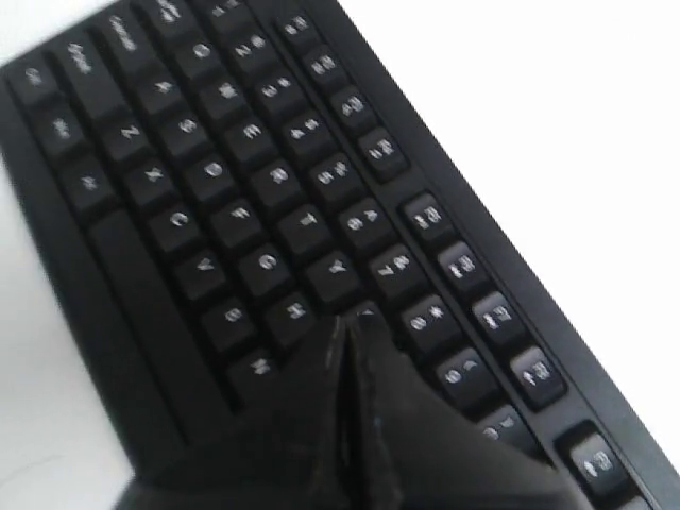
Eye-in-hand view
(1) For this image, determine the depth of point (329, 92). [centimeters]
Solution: approximately 18.9 cm
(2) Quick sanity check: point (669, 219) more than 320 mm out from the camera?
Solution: no
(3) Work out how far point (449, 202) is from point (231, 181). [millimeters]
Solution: approximately 76 mm
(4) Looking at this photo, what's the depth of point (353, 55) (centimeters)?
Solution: approximately 19.3 cm
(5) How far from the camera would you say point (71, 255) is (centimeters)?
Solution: approximately 18.4 cm
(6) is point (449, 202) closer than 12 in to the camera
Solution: yes
